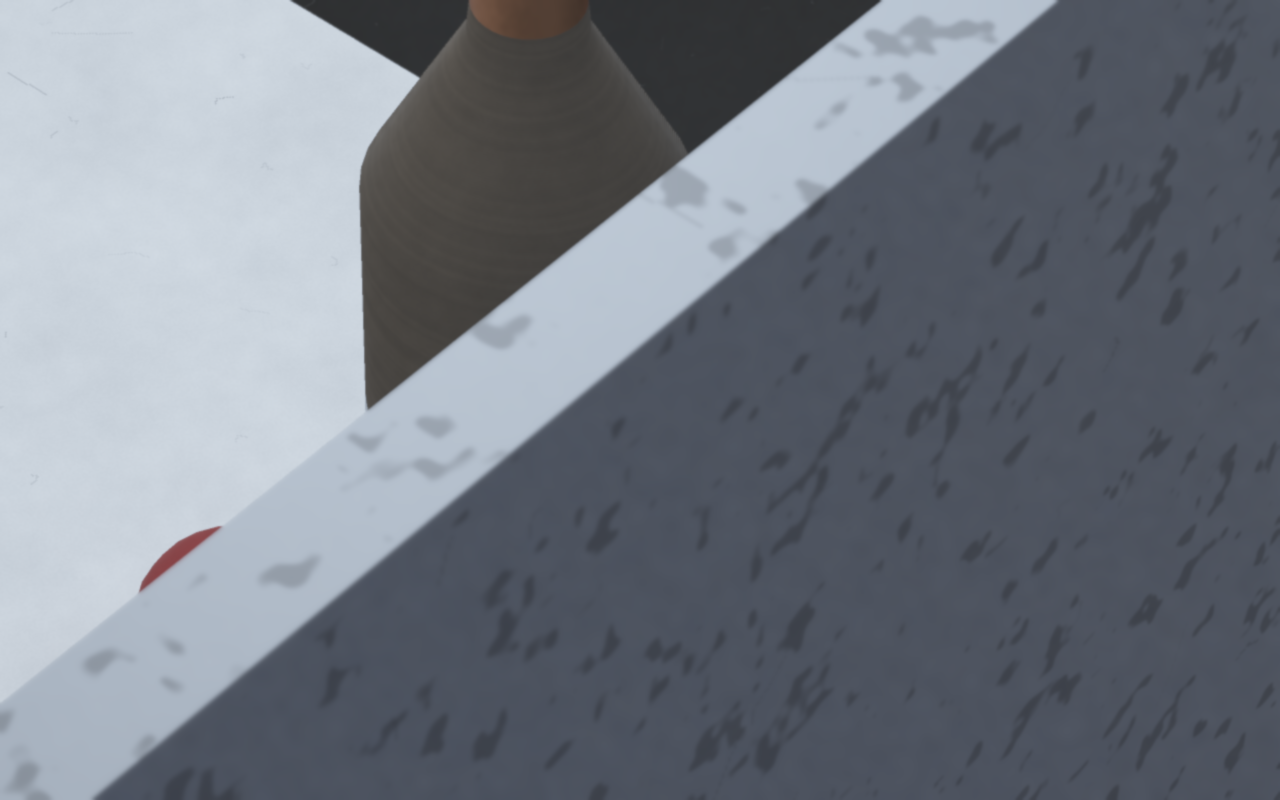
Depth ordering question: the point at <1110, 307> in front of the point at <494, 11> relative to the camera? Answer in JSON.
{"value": true}
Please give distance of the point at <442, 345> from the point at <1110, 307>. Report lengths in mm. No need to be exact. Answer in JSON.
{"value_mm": 408}
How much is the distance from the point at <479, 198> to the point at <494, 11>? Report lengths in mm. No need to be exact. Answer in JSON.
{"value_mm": 51}
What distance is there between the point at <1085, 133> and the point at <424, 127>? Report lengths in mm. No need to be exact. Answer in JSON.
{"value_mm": 433}
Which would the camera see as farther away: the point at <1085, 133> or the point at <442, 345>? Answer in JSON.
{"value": "point at <442, 345>"}
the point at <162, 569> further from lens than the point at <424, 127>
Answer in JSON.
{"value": true}
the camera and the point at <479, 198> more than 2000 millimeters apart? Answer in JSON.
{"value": false}
